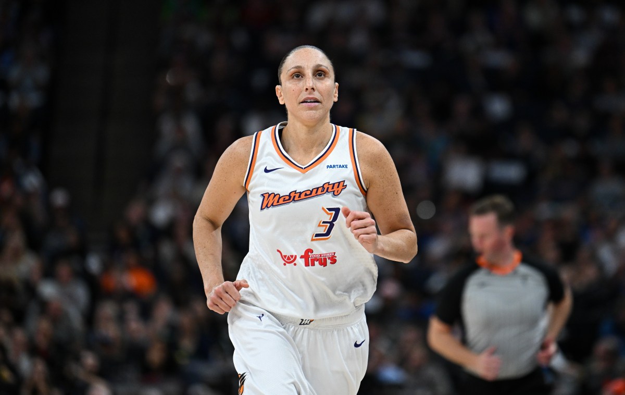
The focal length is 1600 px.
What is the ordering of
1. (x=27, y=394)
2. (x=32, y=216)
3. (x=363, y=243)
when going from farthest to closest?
(x=32, y=216) → (x=27, y=394) → (x=363, y=243)

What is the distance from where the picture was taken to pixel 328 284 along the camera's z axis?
389 inches

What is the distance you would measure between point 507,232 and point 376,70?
2065 cm

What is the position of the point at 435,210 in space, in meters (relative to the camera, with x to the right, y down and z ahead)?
(2.35, 0.24, 30.42)

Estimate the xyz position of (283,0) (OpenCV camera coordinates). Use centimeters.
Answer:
(-70, -471, 3812)

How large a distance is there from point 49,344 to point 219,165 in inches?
526

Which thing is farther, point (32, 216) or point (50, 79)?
point (50, 79)

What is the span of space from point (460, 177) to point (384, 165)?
71.6 ft

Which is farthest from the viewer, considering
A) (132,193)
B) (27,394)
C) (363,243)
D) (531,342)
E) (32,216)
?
(132,193)

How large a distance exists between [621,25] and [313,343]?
29.0 m

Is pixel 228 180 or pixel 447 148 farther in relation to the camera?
pixel 447 148

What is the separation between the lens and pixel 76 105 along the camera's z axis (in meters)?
37.6

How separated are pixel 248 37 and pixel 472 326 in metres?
23.3

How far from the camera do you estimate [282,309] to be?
9852 millimetres

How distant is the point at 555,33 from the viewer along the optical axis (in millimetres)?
36969

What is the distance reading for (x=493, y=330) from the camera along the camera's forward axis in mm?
13633

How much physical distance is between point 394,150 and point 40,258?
307 inches

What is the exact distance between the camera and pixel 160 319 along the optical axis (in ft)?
83.7

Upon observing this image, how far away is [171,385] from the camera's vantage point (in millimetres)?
23547

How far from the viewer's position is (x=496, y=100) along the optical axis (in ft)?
113

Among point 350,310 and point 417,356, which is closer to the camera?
point 350,310

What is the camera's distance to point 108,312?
83.1 feet

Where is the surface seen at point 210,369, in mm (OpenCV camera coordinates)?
(-1538, 2600, 24109)
